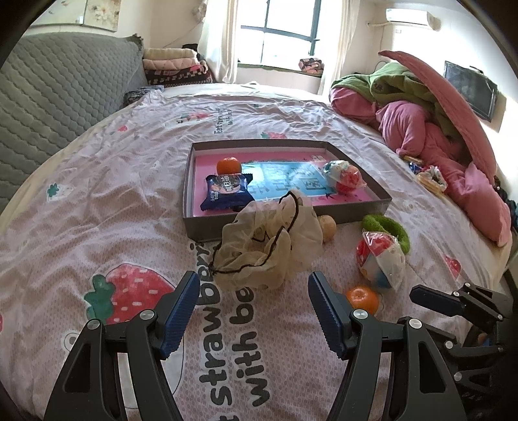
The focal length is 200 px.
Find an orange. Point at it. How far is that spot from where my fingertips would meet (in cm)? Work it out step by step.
Where the fingertips would meet: pixel (255, 274), depth ≈ 13.1 cm
Orange: pixel (229, 165), depth ≈ 29.8 cm
Ahead = object depth - fingertip depth = 29.8 - 13.1 = 16.7 cm
Right of the fingertips ≈ -4.1 cm
Down from the fingertips ≈ -12.1 cm
Total distance = sqrt(ahead^2 + right^2 + down^2) = sqrt(16.7^2 + (-4.1)^2 + (-12.1)^2) = 21.0 cm
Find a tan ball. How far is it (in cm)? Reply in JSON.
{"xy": [328, 225], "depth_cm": 22.0}
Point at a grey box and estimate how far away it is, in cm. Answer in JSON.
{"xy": [202, 228], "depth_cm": 21.1}
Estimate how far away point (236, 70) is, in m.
2.05
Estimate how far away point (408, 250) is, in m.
0.20
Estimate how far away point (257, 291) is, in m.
0.18
